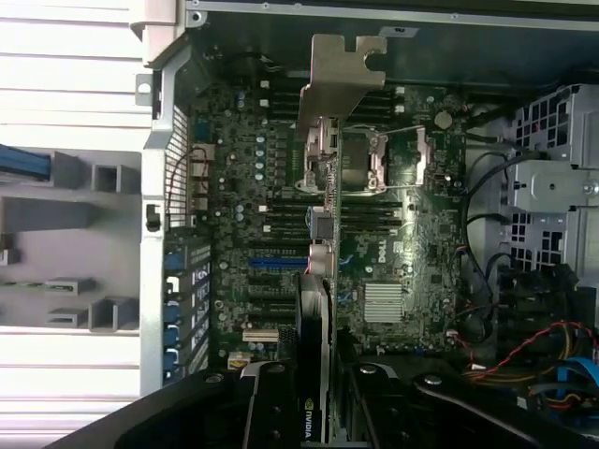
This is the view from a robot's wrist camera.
Query: Distance from camera to point (487,214) minus distance to point (288,35): what is it (centimeters)?
Result: 12.7 cm
Query: Judge whether point (68,265) lies more than 90 cm away from the camera. (Y/N)
Result: N
Query: camera to point (39,144) distance pls
[centimeters]
Result: 42.5 cm
Query: Work out how far point (585,275) is from the camera's viewpoint. [centimeters]
Result: 34.6 cm
